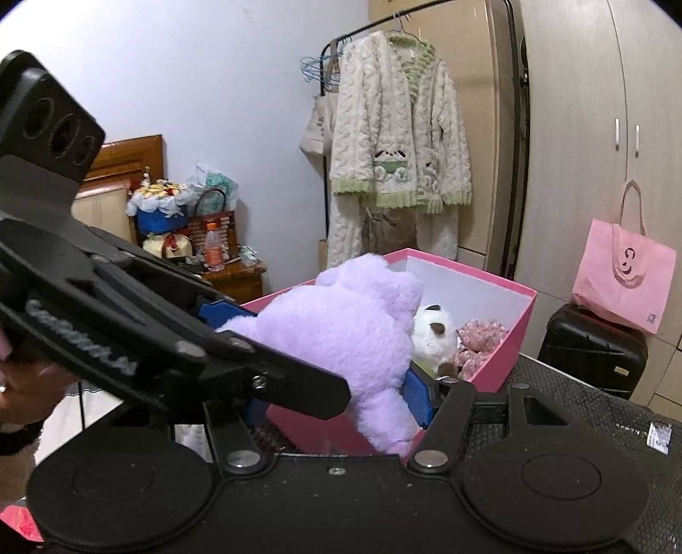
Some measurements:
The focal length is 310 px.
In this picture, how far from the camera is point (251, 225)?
Roughly 56.7 inches from the viewpoint.
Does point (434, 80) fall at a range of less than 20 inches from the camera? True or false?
false
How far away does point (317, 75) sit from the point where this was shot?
Roughly 45.5 inches.
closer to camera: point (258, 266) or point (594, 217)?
That's point (594, 217).
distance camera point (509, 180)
I'd estimate 43.0 inches.
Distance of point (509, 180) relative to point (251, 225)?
About 45.8 inches, straight-line.
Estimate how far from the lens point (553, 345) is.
Looks like 29.9 inches.
